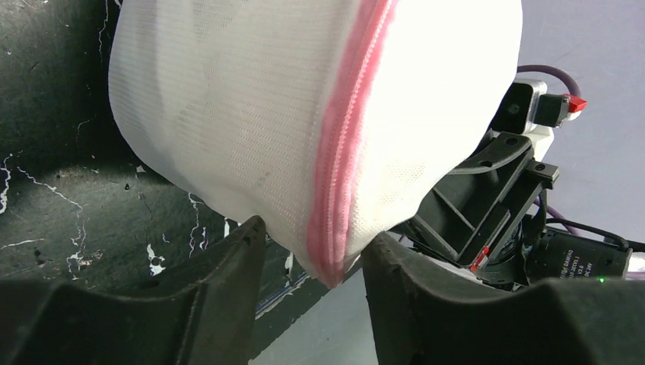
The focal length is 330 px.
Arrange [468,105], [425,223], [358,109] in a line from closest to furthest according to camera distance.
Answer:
[358,109], [468,105], [425,223]

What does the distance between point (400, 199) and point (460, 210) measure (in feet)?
0.410

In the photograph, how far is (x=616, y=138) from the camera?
0.551 meters

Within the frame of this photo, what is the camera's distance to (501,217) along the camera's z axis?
0.219m

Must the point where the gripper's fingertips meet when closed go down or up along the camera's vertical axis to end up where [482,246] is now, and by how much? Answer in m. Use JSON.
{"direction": "down", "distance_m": 0.022}

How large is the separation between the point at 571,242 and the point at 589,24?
489 millimetres

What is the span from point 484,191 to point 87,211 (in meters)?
0.250

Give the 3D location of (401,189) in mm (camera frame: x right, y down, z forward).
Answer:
(31, 1, 118)

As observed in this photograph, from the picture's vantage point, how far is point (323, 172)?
100 millimetres

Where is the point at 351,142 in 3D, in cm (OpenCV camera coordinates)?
(1.0, -1.2, 9.5)

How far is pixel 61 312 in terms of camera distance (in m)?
0.035

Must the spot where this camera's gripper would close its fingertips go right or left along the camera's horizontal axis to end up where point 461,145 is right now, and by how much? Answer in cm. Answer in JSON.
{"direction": "right", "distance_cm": 6.0}

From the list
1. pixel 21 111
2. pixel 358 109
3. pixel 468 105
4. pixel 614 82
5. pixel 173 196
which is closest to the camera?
pixel 358 109

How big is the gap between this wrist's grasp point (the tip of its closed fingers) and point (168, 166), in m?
0.077

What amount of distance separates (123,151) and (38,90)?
5.0 cm

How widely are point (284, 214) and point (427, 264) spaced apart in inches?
1.98

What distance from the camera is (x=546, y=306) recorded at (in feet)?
0.110

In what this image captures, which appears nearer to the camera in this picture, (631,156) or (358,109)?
(358,109)

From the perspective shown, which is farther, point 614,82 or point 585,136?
point 585,136

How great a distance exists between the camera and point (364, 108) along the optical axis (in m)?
0.093

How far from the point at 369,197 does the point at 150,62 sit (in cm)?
10.9

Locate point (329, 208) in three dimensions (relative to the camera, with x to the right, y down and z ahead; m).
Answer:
(0.004, 0.007, 0.103)

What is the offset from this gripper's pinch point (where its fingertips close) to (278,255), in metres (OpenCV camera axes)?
(-0.037, 0.055, 0.196)

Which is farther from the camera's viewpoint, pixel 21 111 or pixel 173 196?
pixel 173 196

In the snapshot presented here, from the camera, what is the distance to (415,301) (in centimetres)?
6.6

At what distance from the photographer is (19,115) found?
15.4 centimetres

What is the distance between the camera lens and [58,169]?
0.171 meters
